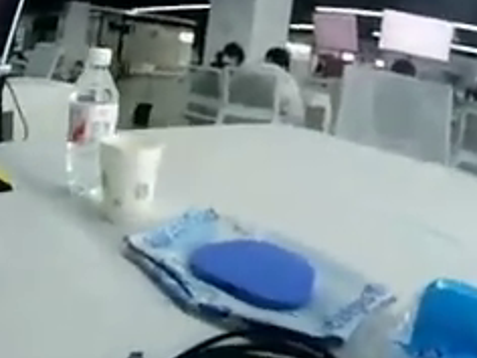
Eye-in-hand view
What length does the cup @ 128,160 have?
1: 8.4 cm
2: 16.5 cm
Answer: 1: 8.4 cm
